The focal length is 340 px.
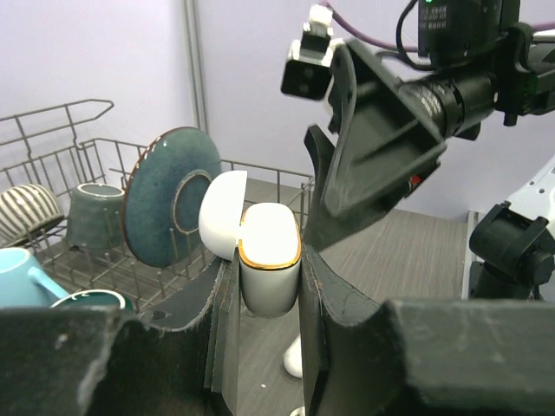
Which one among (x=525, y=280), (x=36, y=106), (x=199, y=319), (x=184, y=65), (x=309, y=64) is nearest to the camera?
(x=199, y=319)

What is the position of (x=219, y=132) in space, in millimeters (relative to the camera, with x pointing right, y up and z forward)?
(-163, 217, 948)

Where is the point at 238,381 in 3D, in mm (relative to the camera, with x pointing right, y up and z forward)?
(-45, -198, 389)

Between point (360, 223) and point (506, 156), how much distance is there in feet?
1.914

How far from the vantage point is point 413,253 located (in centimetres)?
61.1

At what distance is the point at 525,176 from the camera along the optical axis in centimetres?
67.0

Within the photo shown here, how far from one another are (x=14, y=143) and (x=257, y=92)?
513mm

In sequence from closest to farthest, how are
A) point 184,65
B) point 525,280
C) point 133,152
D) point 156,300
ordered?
point 525,280
point 156,300
point 133,152
point 184,65

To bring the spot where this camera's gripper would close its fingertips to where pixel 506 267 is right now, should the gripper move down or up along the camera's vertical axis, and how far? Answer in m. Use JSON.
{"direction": "down", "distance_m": 0.052}

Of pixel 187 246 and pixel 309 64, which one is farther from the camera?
pixel 187 246

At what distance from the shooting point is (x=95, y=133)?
69.4 centimetres

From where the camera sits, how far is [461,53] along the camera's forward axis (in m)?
0.246

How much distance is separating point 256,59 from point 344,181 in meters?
0.715

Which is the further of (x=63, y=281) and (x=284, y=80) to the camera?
(x=63, y=281)

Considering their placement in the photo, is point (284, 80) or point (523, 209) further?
point (523, 209)

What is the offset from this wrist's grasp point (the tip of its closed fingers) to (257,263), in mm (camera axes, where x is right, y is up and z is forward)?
(-3, 0, -37)

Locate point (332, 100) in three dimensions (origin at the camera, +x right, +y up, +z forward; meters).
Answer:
(0.044, 0.088, 0.274)

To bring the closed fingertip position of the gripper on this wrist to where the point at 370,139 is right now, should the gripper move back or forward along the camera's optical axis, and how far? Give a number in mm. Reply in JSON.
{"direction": "forward", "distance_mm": 58}

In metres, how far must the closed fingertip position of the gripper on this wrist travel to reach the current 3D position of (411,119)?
0.125

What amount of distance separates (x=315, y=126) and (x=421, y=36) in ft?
0.348

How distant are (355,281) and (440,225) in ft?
0.899

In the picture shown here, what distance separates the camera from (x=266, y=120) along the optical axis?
0.862 meters

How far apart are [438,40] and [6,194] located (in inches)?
23.63

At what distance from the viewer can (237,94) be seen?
874mm

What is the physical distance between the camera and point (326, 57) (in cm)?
27.6

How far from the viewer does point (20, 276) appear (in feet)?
1.168

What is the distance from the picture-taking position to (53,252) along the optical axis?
551mm
